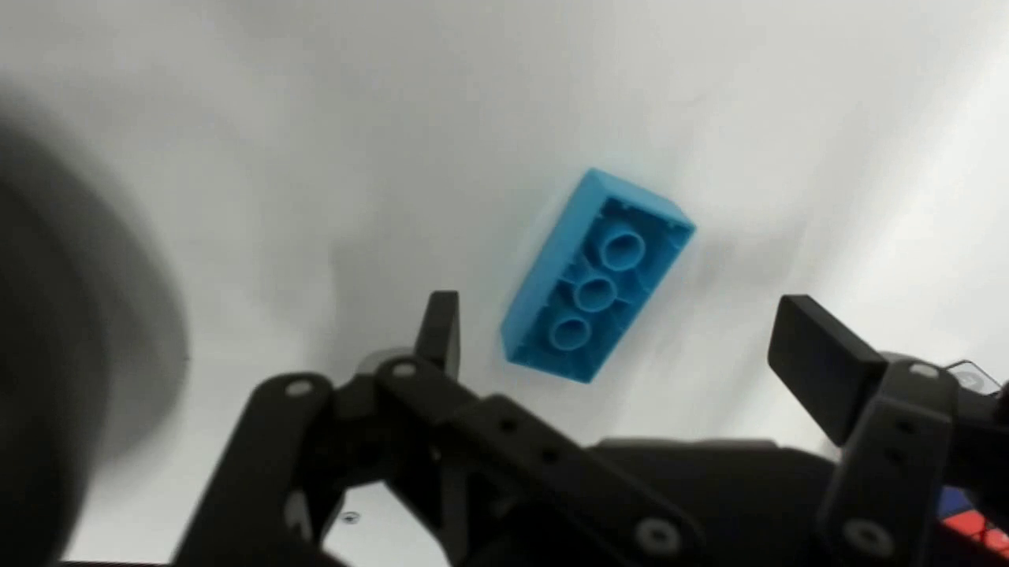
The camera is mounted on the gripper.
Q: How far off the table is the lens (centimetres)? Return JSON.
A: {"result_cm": 17.1}
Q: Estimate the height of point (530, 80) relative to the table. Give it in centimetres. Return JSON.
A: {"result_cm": 0.0}
